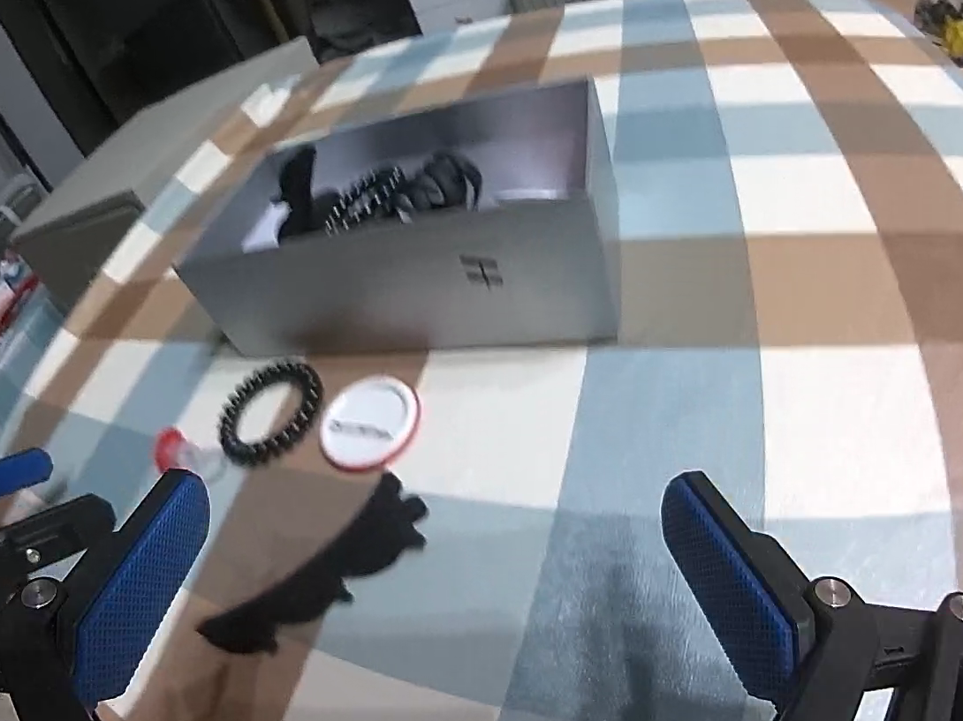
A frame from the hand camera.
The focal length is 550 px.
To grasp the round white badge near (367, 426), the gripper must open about 0.042 m.
